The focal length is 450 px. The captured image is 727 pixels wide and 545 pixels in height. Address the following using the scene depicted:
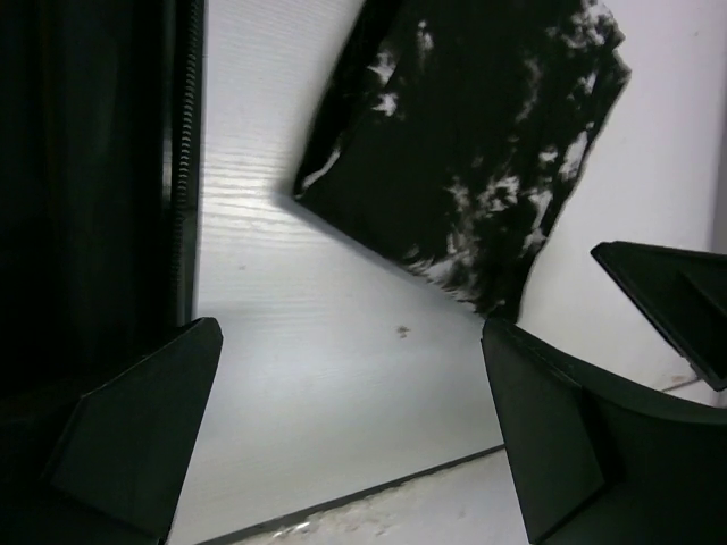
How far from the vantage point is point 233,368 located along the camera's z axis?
10.16 inches

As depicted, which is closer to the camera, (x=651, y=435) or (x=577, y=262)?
(x=651, y=435)

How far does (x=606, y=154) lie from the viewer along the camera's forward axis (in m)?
0.448

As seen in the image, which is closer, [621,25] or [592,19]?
[592,19]

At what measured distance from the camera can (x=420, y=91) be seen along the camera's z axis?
0.891 ft

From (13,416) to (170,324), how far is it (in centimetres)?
7.1

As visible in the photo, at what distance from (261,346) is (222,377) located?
0.093ft

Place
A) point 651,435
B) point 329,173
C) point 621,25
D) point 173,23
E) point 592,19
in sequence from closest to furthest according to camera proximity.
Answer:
point 651,435 → point 173,23 → point 329,173 → point 592,19 → point 621,25

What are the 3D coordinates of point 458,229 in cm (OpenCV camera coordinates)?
(6.3, -3.4, 30.6)

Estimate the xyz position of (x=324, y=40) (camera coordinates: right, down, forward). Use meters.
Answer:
(-0.026, -0.145, 0.269)

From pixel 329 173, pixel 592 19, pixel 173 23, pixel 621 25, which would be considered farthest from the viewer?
pixel 621 25

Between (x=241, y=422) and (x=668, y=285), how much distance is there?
24.2 centimetres

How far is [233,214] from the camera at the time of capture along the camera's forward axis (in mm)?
249

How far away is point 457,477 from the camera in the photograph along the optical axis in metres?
0.367

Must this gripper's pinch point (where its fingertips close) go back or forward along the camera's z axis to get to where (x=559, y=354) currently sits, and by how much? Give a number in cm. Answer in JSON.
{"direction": "back", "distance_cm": 4.3}

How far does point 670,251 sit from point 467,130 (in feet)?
0.472

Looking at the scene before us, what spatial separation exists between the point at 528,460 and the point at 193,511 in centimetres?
21.9

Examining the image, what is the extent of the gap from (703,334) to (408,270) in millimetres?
163

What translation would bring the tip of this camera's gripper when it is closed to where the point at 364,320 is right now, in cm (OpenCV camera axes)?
(0.4, 1.3, 15.6)

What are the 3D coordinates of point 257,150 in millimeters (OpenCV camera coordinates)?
(-62, -73, 253)

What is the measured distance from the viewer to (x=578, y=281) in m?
0.443

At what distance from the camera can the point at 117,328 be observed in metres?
0.139

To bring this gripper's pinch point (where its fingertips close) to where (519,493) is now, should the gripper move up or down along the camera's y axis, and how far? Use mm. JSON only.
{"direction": "down", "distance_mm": 39}

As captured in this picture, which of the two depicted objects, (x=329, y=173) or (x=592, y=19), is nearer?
(x=329, y=173)

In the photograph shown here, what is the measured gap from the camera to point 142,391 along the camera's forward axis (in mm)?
101

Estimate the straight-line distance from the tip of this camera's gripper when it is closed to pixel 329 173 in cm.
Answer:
12.6

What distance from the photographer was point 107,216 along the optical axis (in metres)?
0.135
